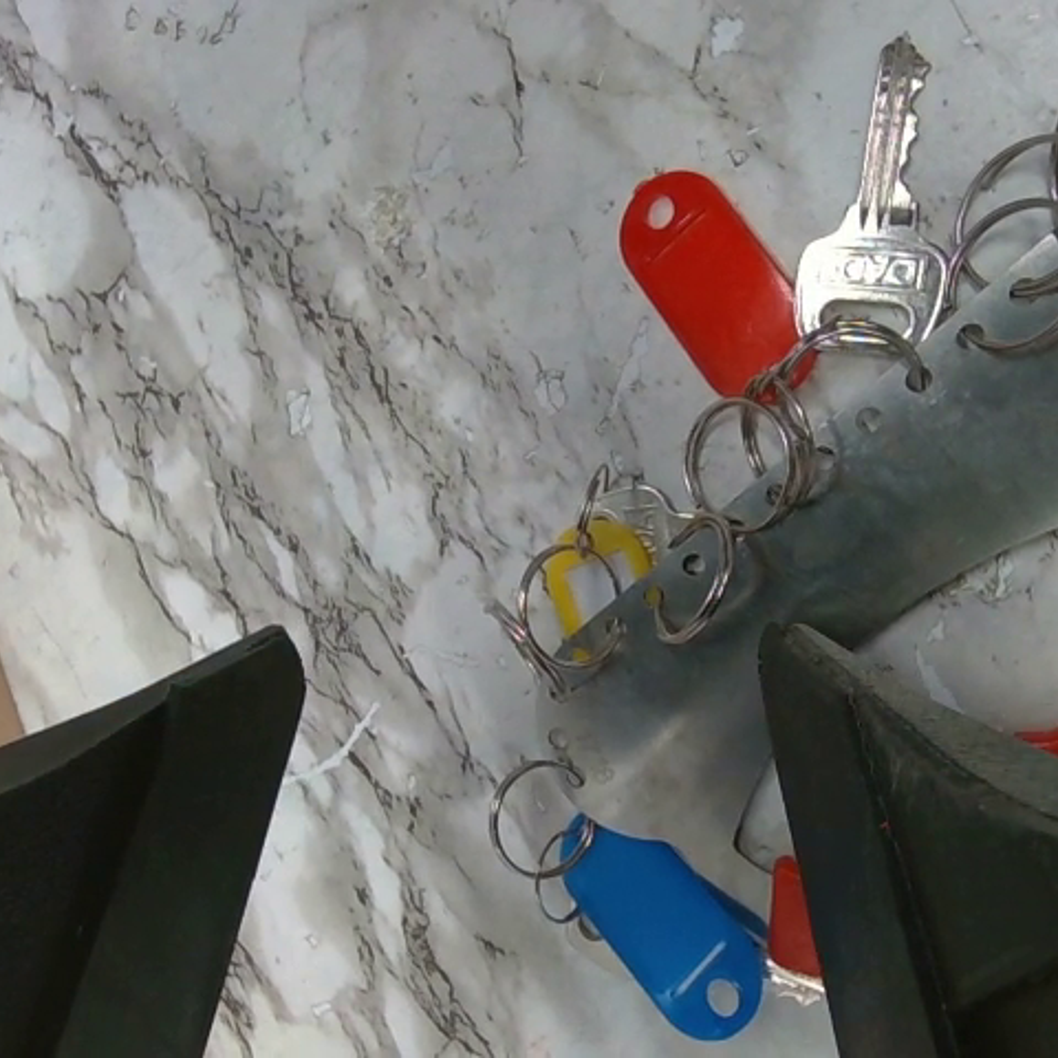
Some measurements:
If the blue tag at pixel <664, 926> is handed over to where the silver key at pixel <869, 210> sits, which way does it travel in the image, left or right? right
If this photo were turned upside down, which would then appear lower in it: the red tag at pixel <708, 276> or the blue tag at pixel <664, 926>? the red tag
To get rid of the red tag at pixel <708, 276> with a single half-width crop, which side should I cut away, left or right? right
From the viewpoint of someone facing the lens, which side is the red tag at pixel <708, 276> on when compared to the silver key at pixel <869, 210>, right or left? right
